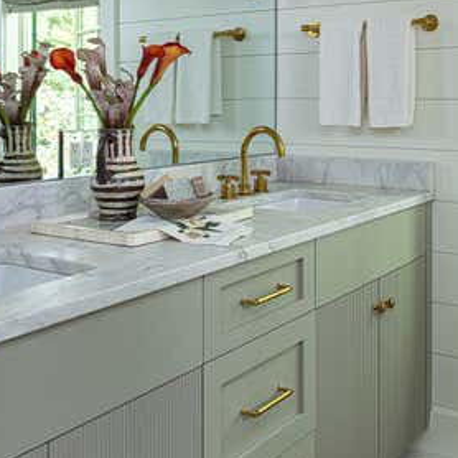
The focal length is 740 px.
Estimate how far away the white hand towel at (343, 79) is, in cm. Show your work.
Edges: (340, 17), (340, 128)
True span ≈ 39.3 cm
Span in the image = 128 - 17 = 111 px
Depth = focal length × true span / span in the image = 740 × 39.3 / 111 = 262.0 cm
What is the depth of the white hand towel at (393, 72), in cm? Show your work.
Edges: (390, 15), (392, 129)
True span ≈ 39.0 cm
Span in the image = √((392 - 390)² + (129 - 15)²) = 114 px
Depth = focal length × true span / span in the image = 740 × 39.0 / 114 = 253.2 cm
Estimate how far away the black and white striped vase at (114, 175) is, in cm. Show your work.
Edges: (117, 129), (116, 222)
True span ≈ 23.8 cm
Span in the image = √((117 - 116)² + (222 - 129)²) = 93 px
Depth = focal length × true span / span in the image = 740 × 23.8 / 93 = 189.4 cm
